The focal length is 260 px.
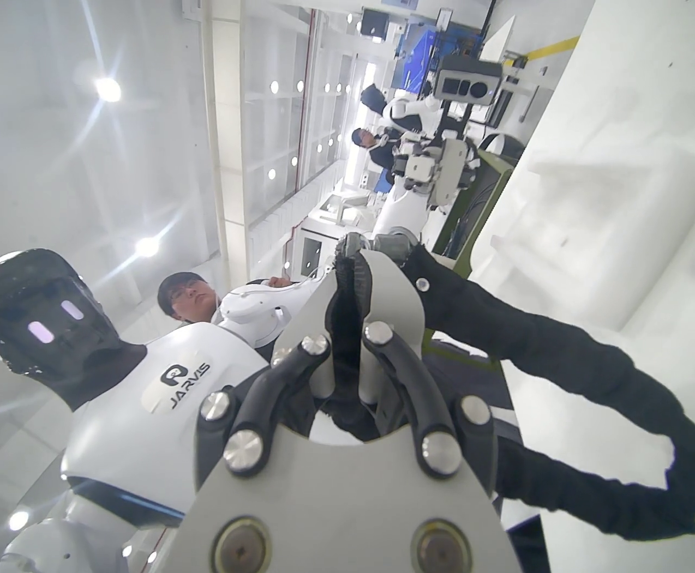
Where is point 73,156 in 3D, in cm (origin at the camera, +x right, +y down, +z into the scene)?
(-255.8, -121.1, 218.5)

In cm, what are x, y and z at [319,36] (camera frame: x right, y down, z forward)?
(-49.8, -455.3, 437.5)

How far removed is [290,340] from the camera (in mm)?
93

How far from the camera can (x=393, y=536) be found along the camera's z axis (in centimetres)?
4.8

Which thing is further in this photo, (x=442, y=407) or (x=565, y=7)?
(x=565, y=7)

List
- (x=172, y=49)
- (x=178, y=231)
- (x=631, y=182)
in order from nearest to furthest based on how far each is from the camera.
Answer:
(x=631, y=182)
(x=172, y=49)
(x=178, y=231)

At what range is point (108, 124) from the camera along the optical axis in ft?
7.68

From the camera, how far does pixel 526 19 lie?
270.3 cm

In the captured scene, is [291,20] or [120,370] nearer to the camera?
[120,370]

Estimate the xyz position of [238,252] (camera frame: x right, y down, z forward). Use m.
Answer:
(-1.833, -0.580, 4.360)

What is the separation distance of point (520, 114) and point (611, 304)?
116.50 inches

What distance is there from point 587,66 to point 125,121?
3.68 meters

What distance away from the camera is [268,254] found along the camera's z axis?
5.14 metres

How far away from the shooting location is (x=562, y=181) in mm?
343

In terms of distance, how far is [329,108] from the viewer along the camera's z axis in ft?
16.98

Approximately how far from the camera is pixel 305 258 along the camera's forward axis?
5.66 metres

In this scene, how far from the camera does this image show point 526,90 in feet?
7.09

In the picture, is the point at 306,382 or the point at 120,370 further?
the point at 120,370

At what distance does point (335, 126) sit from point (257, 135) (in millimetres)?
1983

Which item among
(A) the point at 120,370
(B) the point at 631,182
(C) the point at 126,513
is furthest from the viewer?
(A) the point at 120,370

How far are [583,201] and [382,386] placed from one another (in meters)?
0.38

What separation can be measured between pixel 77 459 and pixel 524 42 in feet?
14.39

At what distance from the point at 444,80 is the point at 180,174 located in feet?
13.04
